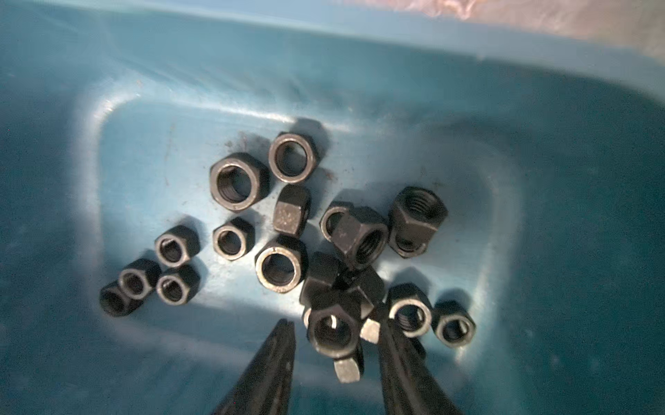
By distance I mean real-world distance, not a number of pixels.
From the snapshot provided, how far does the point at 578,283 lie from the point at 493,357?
5.8 cm

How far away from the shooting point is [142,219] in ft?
0.407

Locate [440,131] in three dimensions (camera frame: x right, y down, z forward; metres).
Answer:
(0.047, -0.029, 0.102)

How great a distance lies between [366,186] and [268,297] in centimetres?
7.8

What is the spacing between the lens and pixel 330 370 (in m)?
0.135

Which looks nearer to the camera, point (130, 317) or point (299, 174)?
point (299, 174)

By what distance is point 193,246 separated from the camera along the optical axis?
12.1 centimetres

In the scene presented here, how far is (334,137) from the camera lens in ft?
0.354

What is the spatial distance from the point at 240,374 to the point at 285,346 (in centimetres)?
7.2

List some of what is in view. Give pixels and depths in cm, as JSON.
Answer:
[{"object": "nut", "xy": [330, 332], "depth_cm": 9.7}]

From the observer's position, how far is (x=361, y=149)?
108 mm

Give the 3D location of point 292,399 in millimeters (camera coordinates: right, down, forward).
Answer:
(-22, 101, 128)

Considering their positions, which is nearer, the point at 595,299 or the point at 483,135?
the point at 595,299

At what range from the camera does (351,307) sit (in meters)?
0.095

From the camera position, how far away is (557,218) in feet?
0.287

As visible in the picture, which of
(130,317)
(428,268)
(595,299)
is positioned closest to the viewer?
(595,299)

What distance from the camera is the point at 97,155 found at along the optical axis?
0.118 meters

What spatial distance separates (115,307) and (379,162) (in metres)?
0.162
